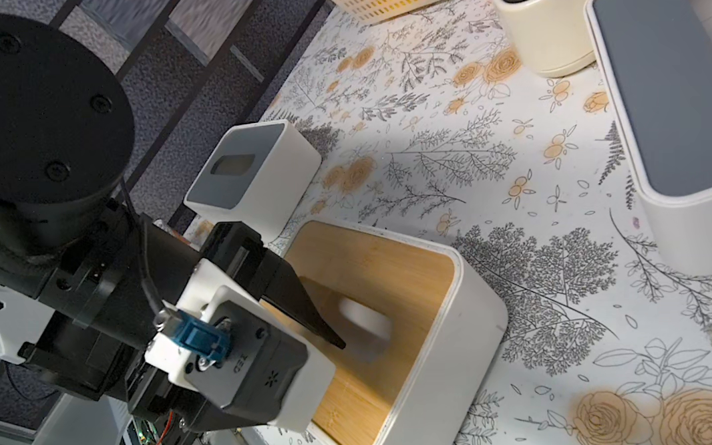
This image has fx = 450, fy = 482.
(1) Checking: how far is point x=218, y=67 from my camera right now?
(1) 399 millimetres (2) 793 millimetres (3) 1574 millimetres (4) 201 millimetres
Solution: 2
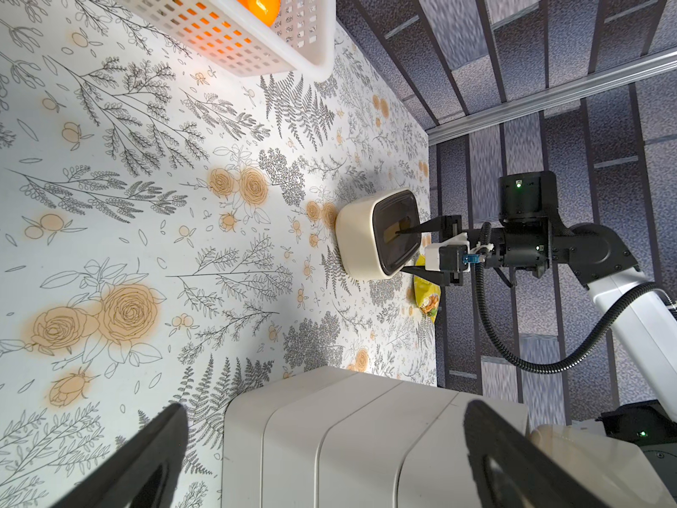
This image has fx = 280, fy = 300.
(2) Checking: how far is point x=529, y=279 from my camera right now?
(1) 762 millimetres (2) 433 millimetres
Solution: 1
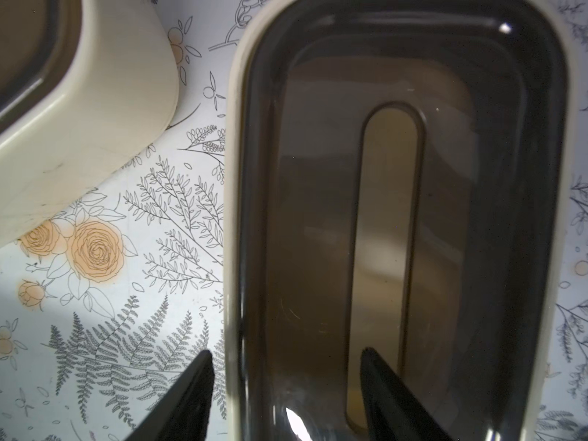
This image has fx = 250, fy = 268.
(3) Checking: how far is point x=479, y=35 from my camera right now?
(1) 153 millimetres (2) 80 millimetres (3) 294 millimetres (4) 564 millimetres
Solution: 2
